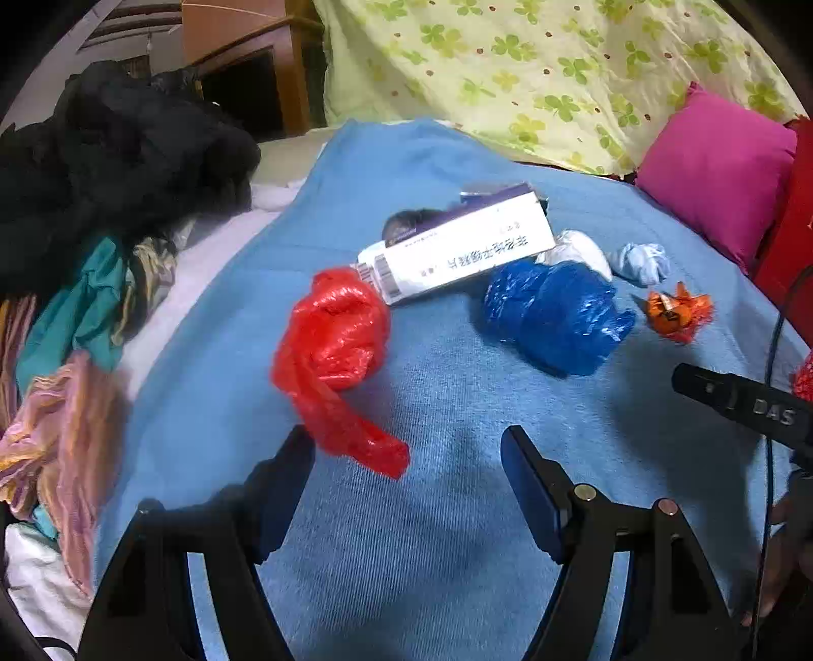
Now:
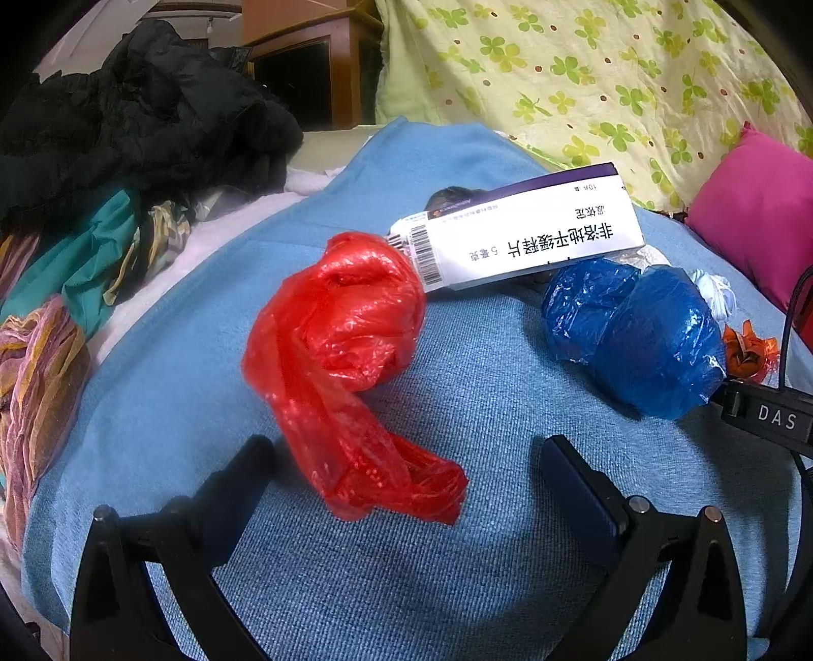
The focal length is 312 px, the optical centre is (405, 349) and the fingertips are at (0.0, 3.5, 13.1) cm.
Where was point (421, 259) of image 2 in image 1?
[384, 280]
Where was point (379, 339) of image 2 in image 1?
[361, 349]
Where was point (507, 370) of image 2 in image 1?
[458, 353]
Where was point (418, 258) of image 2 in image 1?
[382, 279]
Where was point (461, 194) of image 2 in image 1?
[409, 218]
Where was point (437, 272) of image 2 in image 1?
[397, 288]
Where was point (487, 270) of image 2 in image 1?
[434, 282]
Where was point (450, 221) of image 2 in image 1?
[402, 249]
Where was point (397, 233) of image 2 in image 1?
[363, 261]
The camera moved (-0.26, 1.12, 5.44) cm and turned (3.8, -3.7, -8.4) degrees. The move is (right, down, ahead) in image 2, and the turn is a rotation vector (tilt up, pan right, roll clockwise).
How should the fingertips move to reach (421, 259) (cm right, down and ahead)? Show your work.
Same point in image 1: (384, 280)
Lens distortion: small
Without the rotation = (384, 280) rotated by (-3.8, 3.7, 8.4) degrees = (413, 301)
Disparity in y = 301 - 259 = 42 px
Pixels from centre = 301 - 349 = -48 px
Depth = (focal length · move down - pixels from centre · move ahead) / disparity = (312 · 1.12 - (-48) · 5.44) / 42 = (349.44 - (-261.12)) / 42 = 610.56 / 42 = 14.5 cm
Right of the camera = (x - centre x) · depth / focal length = (421 - 405) · 14.5 / 312 = 0.7 cm
Down from the camera = (y - centre y) · depth / focal length = (259 - 349) · 14.5 / 312 = -4.2 cm
From the fingertips = (right, down, depth) - fingertips = (0.7, -4.2, 14.5) - (0.0, 3.5, 13.1) = (0.7, -7.7, 1.4) cm
Between the fingers? no
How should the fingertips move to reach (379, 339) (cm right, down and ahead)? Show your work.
Same point in image 1: (361, 349)
Lens distortion: small
Without the rotation = (361, 349) rotated by (-3.8, 3.7, 8.4) degrees = (380, 365)
Disparity in y = 365 - 339 = 26 px
Pixels from centre = 365 - 349 = 16 px
Depth = (focal length · move down - pixels from centre · move ahead) / disparity = (312 · 1.12 - 16 · 5.44) / 26 = (349.44 - 87.04) / 26 = 262.4 / 26 = 10.1 cm
Right of the camera = (x - centre x) · depth / focal length = (379 - 405) · 10.1 / 312 = -0.8 cm
Down from the camera = (y - centre y) · depth / focal length = (339 - 349) · 10.1 / 312 = -0.3 cm
From the fingertips = (right, down, depth) - fingertips = (-0.8, -0.3, 10.1) - (0.0, 3.5, 13.1) = (-0.8, -3.8, -3.0) cm
Between the fingers? no
